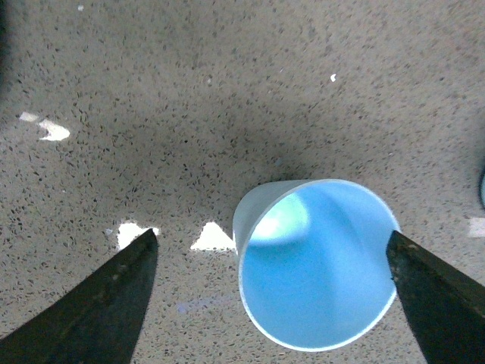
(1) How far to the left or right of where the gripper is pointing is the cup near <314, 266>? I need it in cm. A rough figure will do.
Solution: The lateral move that lines the hand up with the cup near <314, 266> is 3 cm right.
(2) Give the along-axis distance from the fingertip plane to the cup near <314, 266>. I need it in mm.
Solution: Projected onto the approach axis, the distance from the fingertips to the cup near <314, 266> comes to 56 mm.
